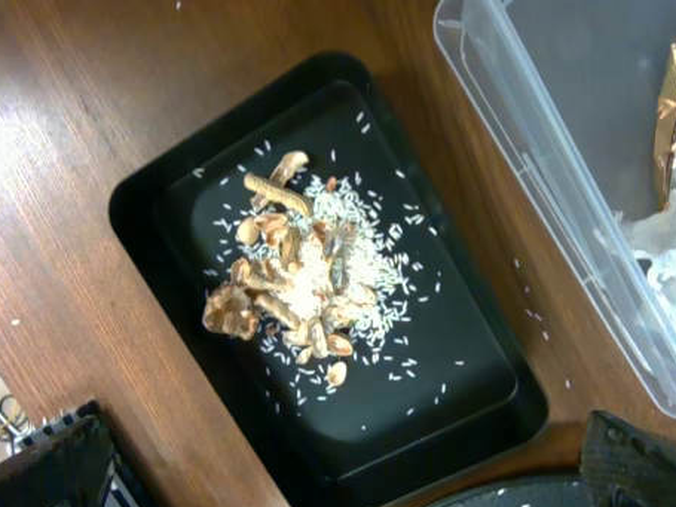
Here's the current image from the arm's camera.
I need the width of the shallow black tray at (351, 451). 19.2 centimeters.
